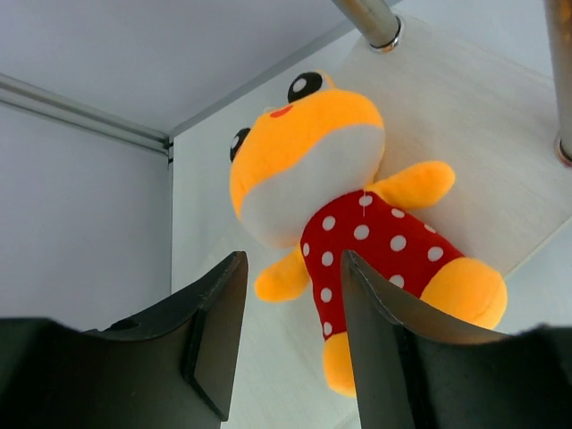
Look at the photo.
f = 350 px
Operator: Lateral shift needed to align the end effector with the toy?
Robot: Right: 0.7 cm
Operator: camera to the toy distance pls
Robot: Around 19.6 cm
